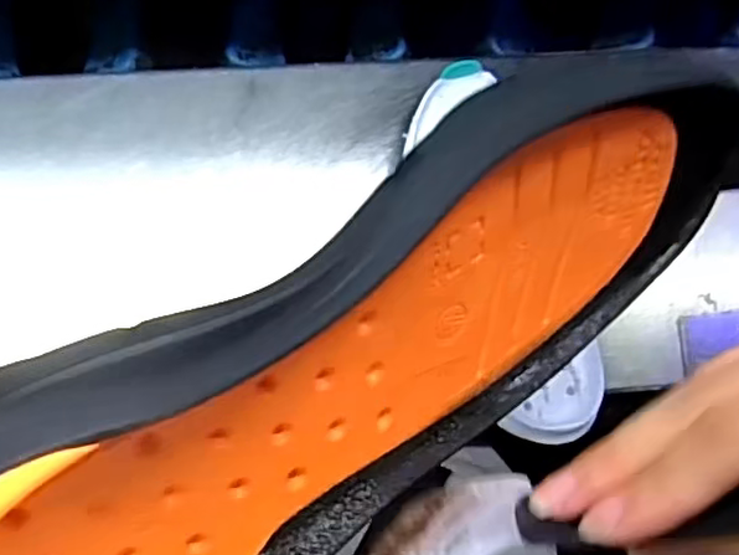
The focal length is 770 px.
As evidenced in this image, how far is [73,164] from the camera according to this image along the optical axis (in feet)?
1.622

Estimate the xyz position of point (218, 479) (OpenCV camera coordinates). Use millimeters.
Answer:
(-45, 60, 224)

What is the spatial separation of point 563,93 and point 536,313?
0.087 metres

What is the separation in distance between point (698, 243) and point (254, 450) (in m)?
0.405

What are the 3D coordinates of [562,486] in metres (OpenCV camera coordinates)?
(0.051, 0.055, 0.202)

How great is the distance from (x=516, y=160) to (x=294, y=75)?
313 mm

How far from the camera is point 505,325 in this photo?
0.948ft

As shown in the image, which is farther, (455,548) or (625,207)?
(625,207)

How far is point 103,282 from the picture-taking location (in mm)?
488

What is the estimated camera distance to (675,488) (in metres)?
0.182

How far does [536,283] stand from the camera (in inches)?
11.37

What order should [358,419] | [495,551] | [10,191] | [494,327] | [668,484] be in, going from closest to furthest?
[668,484], [495,551], [358,419], [494,327], [10,191]

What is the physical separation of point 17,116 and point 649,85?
395 mm

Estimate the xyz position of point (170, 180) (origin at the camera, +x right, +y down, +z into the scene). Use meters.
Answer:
(-0.128, -0.061, 0.500)

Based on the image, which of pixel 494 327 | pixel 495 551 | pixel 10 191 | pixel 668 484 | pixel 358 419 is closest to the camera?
pixel 668 484

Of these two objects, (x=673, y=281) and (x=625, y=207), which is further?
(x=673, y=281)

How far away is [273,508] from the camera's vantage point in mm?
242

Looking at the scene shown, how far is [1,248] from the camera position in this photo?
18.81 inches

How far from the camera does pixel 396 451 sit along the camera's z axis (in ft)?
0.890

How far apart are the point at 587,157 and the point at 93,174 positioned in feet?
1.119

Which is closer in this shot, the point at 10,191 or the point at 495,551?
the point at 495,551

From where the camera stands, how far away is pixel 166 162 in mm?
503
